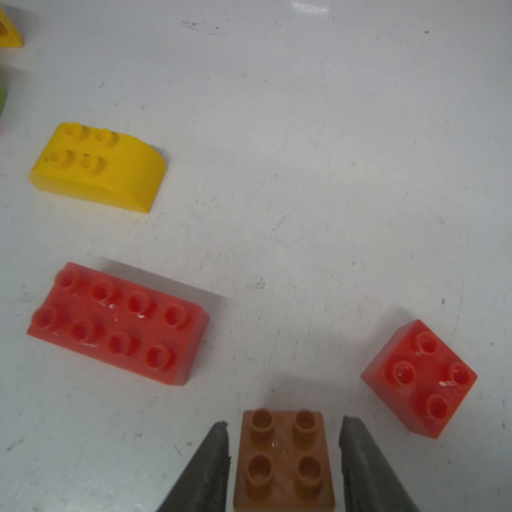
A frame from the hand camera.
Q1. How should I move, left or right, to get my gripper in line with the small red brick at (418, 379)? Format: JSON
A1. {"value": "right"}

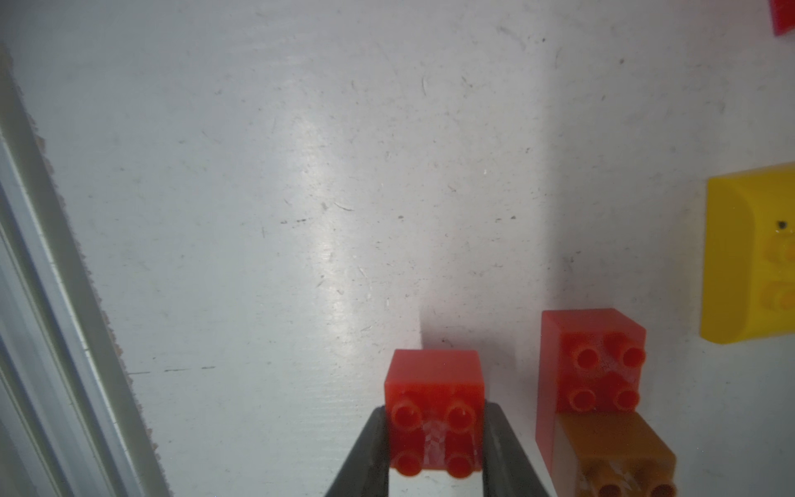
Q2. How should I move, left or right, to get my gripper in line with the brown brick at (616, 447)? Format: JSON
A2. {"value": "right"}

